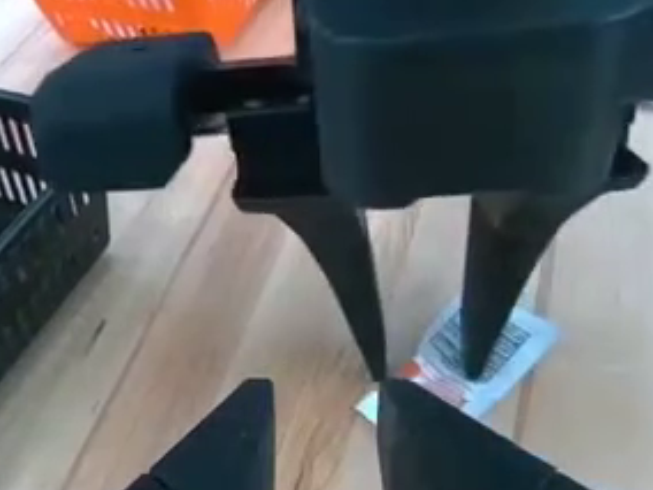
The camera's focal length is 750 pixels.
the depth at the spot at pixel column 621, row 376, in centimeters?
22.5 cm

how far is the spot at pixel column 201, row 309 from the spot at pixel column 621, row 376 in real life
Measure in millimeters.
135 mm

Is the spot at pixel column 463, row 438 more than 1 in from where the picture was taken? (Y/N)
Y

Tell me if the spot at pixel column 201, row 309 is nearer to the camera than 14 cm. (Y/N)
N

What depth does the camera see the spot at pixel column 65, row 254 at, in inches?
9.7 in

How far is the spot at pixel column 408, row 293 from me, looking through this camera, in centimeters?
25.3 cm

